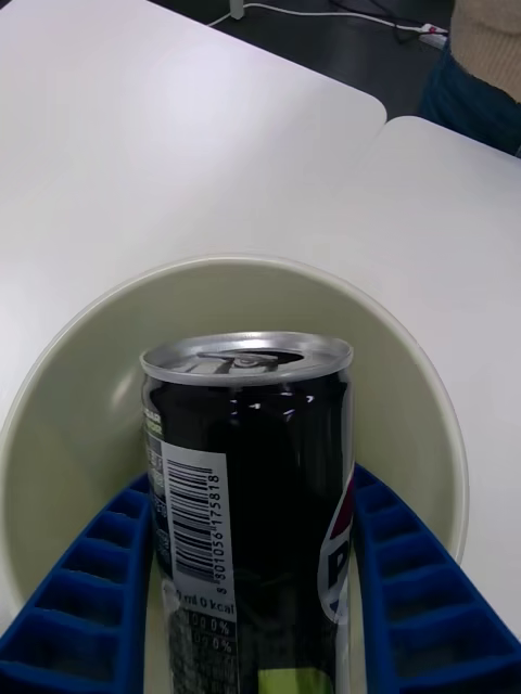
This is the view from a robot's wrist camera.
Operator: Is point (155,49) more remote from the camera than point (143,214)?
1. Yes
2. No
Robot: 1
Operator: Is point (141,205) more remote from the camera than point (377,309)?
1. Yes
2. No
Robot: 1
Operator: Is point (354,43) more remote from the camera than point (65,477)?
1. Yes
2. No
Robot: 1
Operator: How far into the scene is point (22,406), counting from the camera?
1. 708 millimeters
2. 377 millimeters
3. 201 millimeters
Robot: 3
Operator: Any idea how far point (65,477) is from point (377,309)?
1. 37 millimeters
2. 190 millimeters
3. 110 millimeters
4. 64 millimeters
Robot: 2
